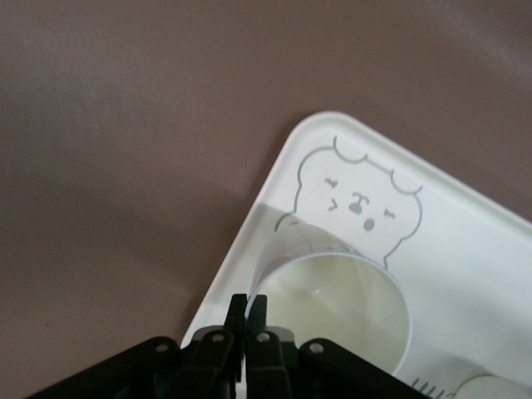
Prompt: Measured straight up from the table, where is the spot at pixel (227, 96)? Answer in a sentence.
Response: Measured up from the table, the spot at pixel (227, 96) is at 0.0 cm.

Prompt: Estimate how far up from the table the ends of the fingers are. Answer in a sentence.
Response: To bring its tips level with the table, the hand must descend 7.2 cm.

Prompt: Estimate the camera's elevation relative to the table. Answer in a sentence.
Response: The lens's height over the table is 23.0 cm.

